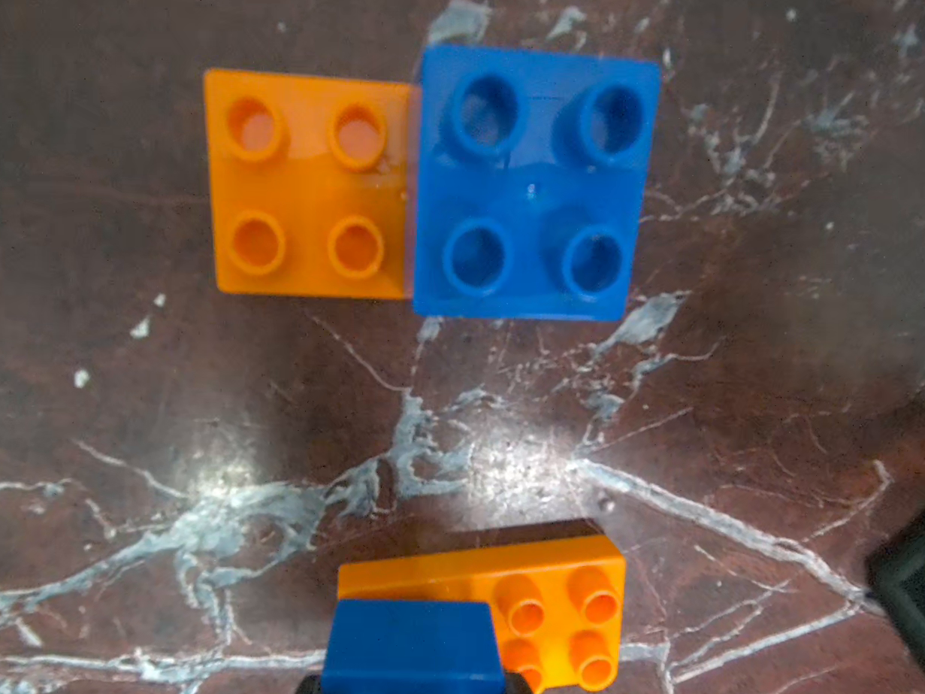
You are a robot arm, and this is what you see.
Edge to edge, the blue brick at pixel 533,144 spans 3.3 centimeters.
The photo places the orange square brick at pixel 303,138 at a depth of 8.1 centimeters.
